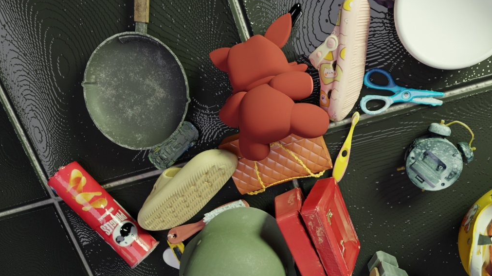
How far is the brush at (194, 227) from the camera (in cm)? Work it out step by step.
Edges: (167, 240), (245, 201)
Real size parallel to the image plane ≈ 16.5 cm
Size in the image = sqrt((245 - 167)^2 + (240 - 201)^2) = 87 px
Focal length ≈ 450 px
Distance from the camera = focal length * real size / size in the image = 450 * 16.5 / 87 = 85.3 cm
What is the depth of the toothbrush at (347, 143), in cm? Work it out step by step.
Edges: (358, 112), (335, 181)
Real size parallel to the image plane ≈ 12.7 cm
Size in the image = sqrt((358 - 335)^2 + (181 - 112)^2) = 73 px
Distance from the camera = focal length * real size / size in the image = 450 * 12.7 / 73 = 78.3 cm
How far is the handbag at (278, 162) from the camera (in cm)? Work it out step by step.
Edges: (232, 175), (327, 149)
Real size parallel to the image plane ≈ 17.4 cm
Size in the image = sqrt((327 - 232)^2 + (175 - 149)^2) = 98 px
Distance from the camera = focal length * real size / size in the image = 450 * 17.4 / 98 = 79.9 cm
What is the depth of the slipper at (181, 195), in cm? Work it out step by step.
Edges: (144, 229), (223, 149)
Real size parallel to the image plane ≈ 20.1 cm
Size in the image = sqrt((223 - 144)^2 + (229 - 149)^2) = 112 px
Distance from the camera = focal length * real size / size in the image = 450 * 20.1 / 112 = 80.8 cm
